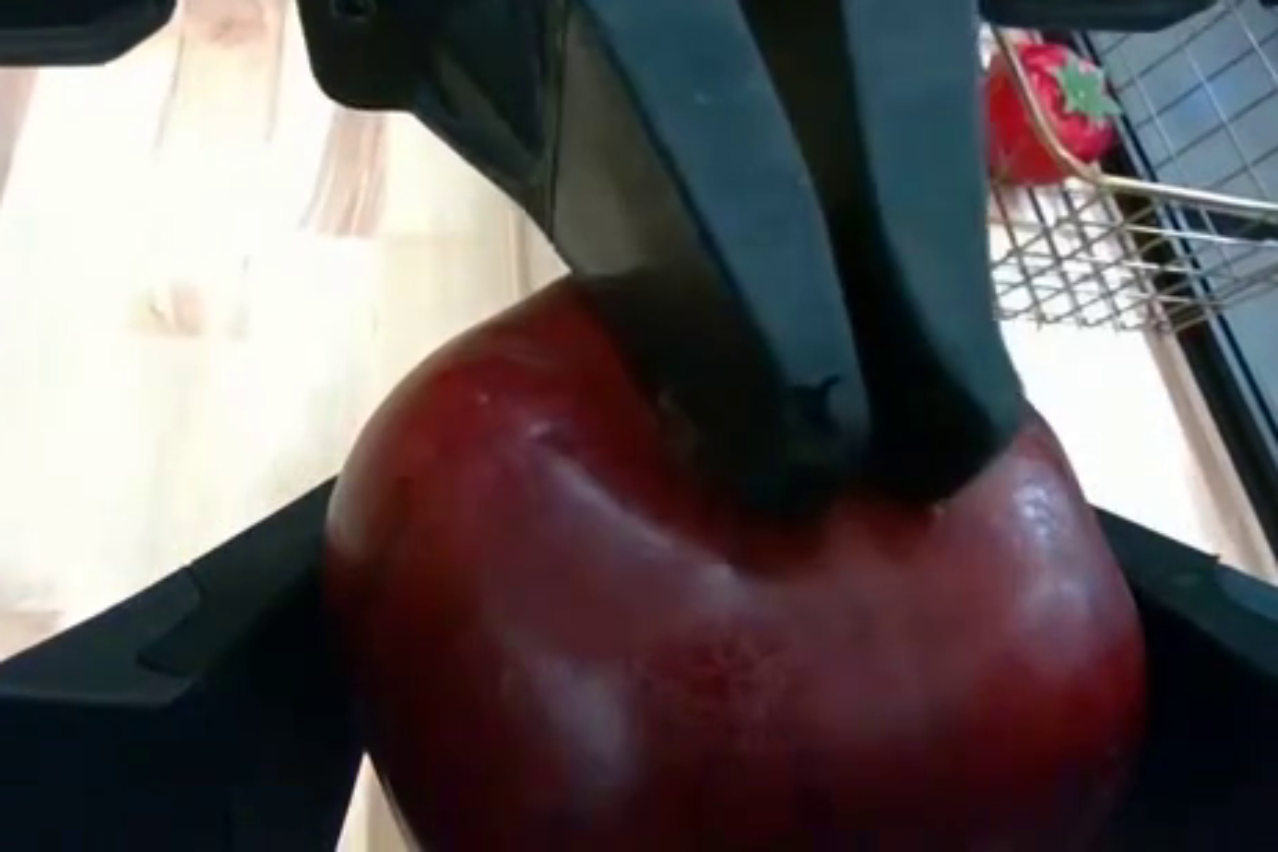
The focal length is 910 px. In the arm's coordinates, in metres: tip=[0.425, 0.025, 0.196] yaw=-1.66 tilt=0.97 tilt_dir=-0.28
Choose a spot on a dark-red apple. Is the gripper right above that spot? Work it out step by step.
Dark-red apple: at (728, 604)
Spot straight below the gripper: (698, 500)
Offset right in the image ≈ -0.013 m (as if seen from straight overhead; perspective puts the point's pixel right of the landing spot)
Offset up in the image ≈ -0.025 m
Image right, in the arm's axes = (cos(yaw), sin(yaw)) = (cos(-1.66), sin(-1.66)) = (-0.089, -0.996)
Image up, in the arm's axes = (-sin(yaw), cos(yaw)) = (0.996, -0.089)
Move = offset right · image right + offset up · image up = -0.013 · (-0.089, -0.996) + (-0.025) · (0.996, -0.089) = (-0.024, 0.015) m
Target = tip + move = (0.425, 0.025) + (-0.024, 0.015) = (0.401, 0.040) m
Length of the move = √((-0.024)² + 0.015²) = 0.028 m
Lined up (within 0.02 m)? 0.028 ≥ 0.02, so no
